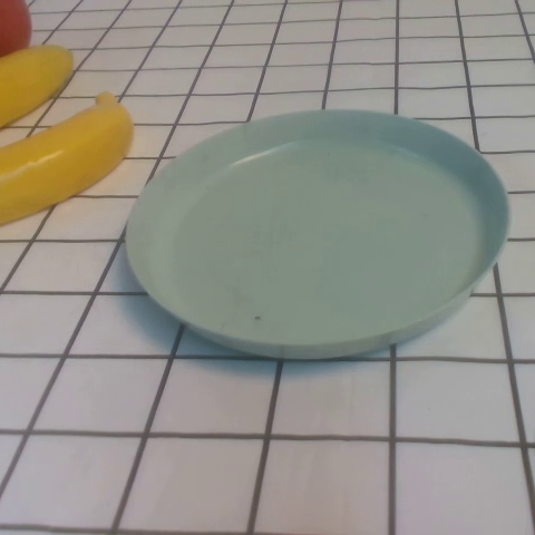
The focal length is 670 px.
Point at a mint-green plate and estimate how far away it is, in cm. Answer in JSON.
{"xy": [312, 234], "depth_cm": 36.9}
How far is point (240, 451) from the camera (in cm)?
27.5
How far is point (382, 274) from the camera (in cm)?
34.2
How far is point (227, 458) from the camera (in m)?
0.273
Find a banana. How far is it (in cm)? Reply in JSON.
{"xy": [37, 172], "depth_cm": 38.7}
